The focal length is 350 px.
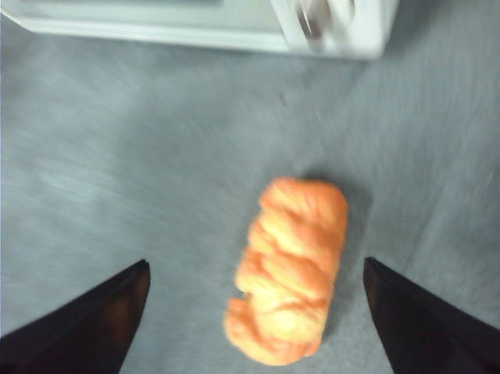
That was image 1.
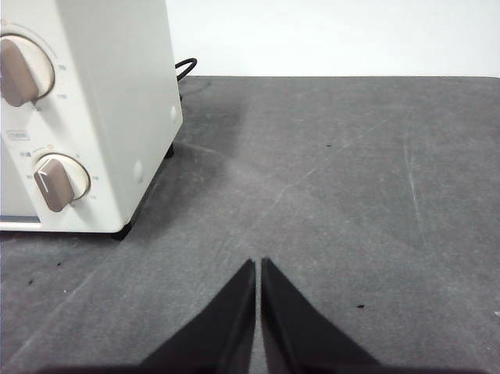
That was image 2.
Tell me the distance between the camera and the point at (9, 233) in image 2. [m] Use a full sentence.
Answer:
The distance from the camera to the point at (9, 233) in image 2 is 0.315 metres.
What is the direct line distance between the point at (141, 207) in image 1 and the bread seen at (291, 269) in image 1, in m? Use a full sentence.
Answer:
The segment joining the point at (141, 207) in image 1 and the bread seen at (291, 269) in image 1 has a length of 0.155 metres.
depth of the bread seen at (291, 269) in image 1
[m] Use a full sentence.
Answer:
As far as I can tell, the bread seen at (291, 269) in image 1 is 0.198 metres from the camera.
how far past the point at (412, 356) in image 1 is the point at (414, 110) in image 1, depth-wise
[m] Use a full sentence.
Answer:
The point at (414, 110) in image 1 is more remote from the camera than the point at (412, 356) in image 1 by 0.151 metres.
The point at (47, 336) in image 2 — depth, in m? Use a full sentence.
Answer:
In camera coordinates, the point at (47, 336) in image 2 has a depth of 0.232 metres.
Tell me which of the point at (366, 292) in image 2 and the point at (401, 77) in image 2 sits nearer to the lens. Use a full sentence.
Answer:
Looking at the point at (366, 292) in image 2 and the point at (401, 77) in image 2, the camera sits closer to the point at (366, 292) in image 2.
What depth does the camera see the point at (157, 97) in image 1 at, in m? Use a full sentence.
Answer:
The camera sees the point at (157, 97) in image 1 at a depth of 0.323 metres.
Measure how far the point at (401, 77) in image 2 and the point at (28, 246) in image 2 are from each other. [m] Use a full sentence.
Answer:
The vector from the point at (401, 77) in image 2 to the point at (28, 246) in image 2 has a length of 0.668 metres.
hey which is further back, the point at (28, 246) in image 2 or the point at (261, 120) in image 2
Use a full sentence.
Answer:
For the point at (28, 246) in image 2 versus the point at (261, 120) in image 2, the deeper object is the point at (261, 120) in image 2.
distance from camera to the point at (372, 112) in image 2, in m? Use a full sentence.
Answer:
The image puts the point at (372, 112) in image 2 at a depth of 0.543 metres.
